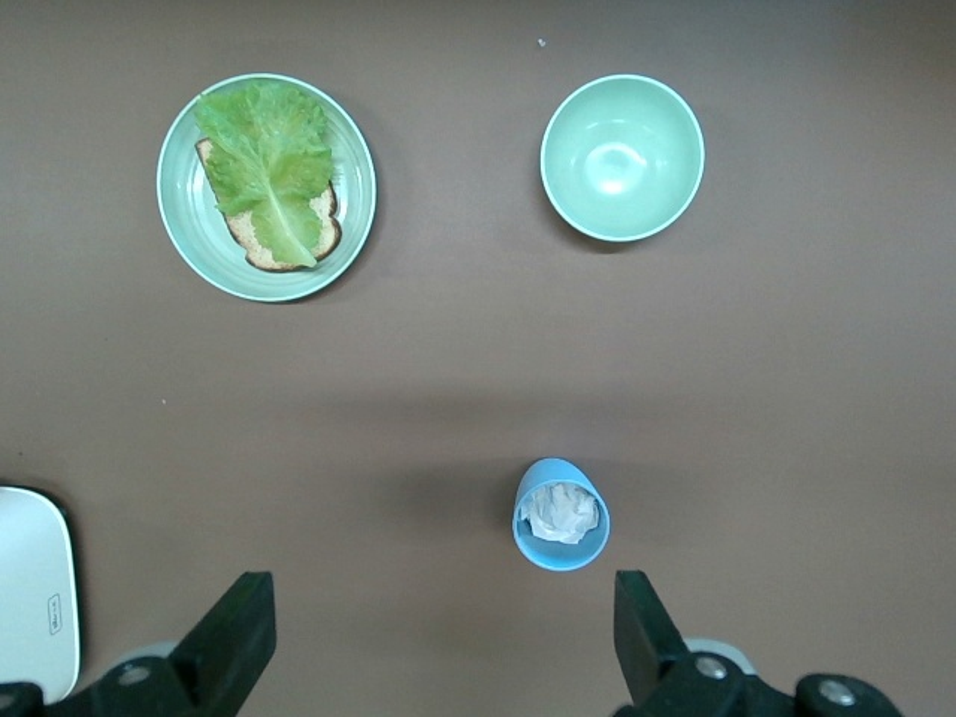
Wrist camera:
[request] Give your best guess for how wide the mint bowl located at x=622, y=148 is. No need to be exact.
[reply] Approx. 136 mm
